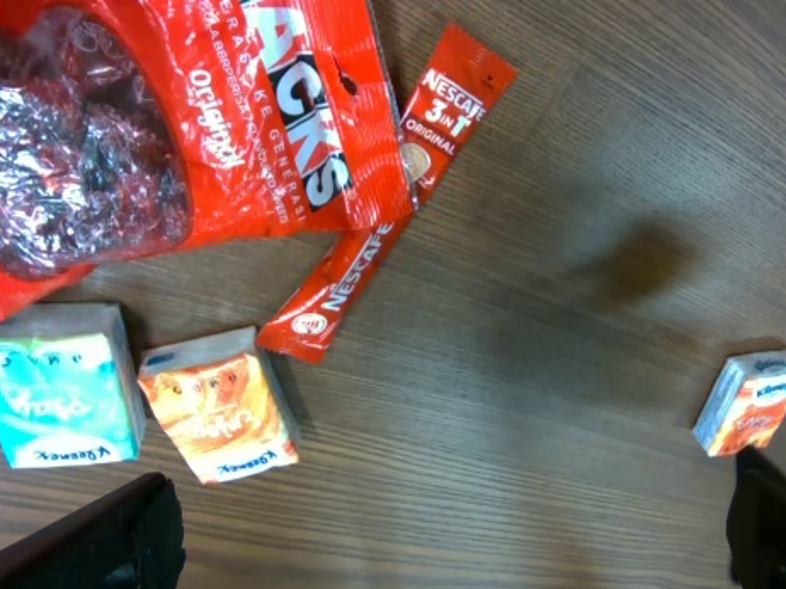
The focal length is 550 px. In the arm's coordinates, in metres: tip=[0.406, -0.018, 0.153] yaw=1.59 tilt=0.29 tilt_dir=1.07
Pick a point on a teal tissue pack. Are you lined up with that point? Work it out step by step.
Teal tissue pack: pixel (48, 360)
Going straight down, the gripper lands at: (360, 188)
Error right in the image ≈ -0.125 m
Error up in the image ≈ -0.056 m
Image right, in the arm's axes = (cos(yaw), sin(yaw)) = (cos(1.59), sin(1.59)) = (-0.019, 1.000)
Image up, in the arm's axes = (-sin(yaw), cos(yaw)) = (-1.000, -0.019)
Move = error right × image right + error up × image up = -0.125 × (-0.019, 1.000) + (-0.056) × (-1.000, -0.019) = (0.058, -0.124) m
Target = tip + move = (0.406, -0.018) + (0.058, -0.124) = (0.464, -0.142) m
Distance to move = √(0.058² + (-0.124)²) = 0.137 m
Lined up (within 0.02 m)? 0.137 ≥ 0.02, so no
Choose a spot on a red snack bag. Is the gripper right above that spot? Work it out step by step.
Red snack bag: pixel (138, 128)
Going straight down, the gripper lands at: (360, 188)
Error right in the image ≈ -0.065 m
Error up in the image ≈ 0.033 m
Image right, in the arm's axes = (cos(yaw), sin(yaw)) = (cos(1.59), sin(1.59)) = (-0.019, 1.000)
Image up, in the arm's axes = (-sin(yaw), cos(yaw)) = (-1.000, -0.019)
Move = error right × image right + error up × image up = -0.065 × (-0.019, 1.000) + 0.033 × (-1.000, -0.019) = (-0.032, -0.066) m
Target = tip + move = (0.406, -0.018) + (-0.032, -0.066) = (0.374, -0.084) m
Distance to move = √((-0.032)² + (-0.066)²) = 0.073 m
Lined up (within 0.02 m)? 0.073 ≥ 0.02, so no
